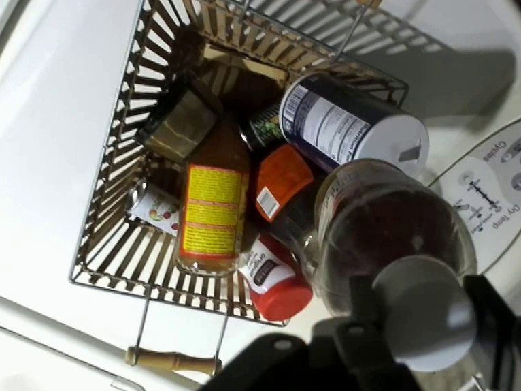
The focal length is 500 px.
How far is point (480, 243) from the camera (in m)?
0.590
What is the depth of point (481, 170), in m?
0.604
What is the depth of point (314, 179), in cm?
53.6
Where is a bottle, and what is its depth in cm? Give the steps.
Location: (220, 164)
Endpoints: (205, 275), (222, 117)
Apparent size = √((222 - 205)² + (275 - 117)²) = 159 px
Real size ≈ 16.6 cm
Distance = focal length × real size / apparent size = 500 × 16.6 / 159 = 52.2 cm
